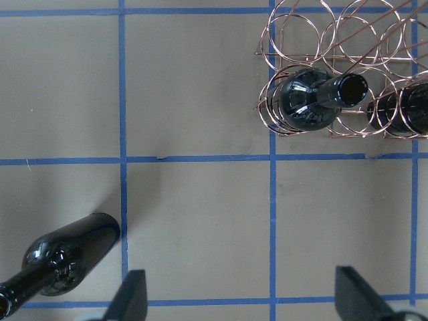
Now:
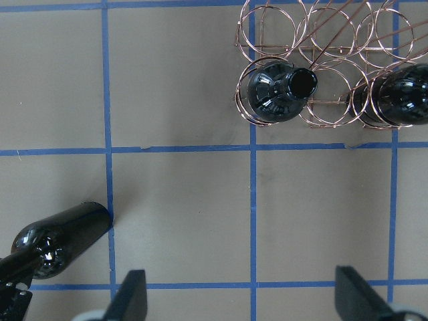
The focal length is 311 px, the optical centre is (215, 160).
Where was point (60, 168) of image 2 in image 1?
[71, 178]
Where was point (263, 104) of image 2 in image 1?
[296, 112]
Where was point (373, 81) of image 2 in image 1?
[402, 90]
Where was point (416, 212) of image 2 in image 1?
out of view
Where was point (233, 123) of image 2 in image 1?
[252, 133]
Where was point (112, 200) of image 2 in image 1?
[125, 212]
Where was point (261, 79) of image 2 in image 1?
[295, 87]
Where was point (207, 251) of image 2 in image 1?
[225, 266]
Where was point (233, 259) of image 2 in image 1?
[251, 274]
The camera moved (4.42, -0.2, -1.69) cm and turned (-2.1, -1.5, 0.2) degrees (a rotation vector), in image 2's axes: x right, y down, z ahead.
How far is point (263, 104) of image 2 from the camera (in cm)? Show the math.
In image 1: (296, 112)
Lens distortion: small
With the camera's turn undone = (296, 112) rotated by (2.1, 1.5, -0.2) degrees = (305, 100)
Shift in x = 305 - 263 = 42 px
Pixels from centre = 305 - 215 = 90 px
Depth = (focal length × move right - pixels from centre × move ahead) / shift = (311 × 4.42 - 90 × (-1.69)) / 42 = (1374.62 - (-152.1)) / 42 = 1526.72 / 42 = 36.4 cm
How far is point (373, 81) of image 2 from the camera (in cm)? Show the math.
In image 1: (402, 90)
Lens distortion: small
With the camera's turn undone = (402, 90) rotated by (2.1, 1.5, -0.2) degrees = (415, 76)
Shift in x = 415 - 373 = 42 px
Pixels from centre = 415 - 215 = 200 px
Depth = (focal length × move right - pixels from centre × move ahead) / shift = (311 × 4.42 - 200 × (-1.69)) / 42 = (1374.62 - (-338)) / 42 = 1712.62 / 42 = 40.8 cm
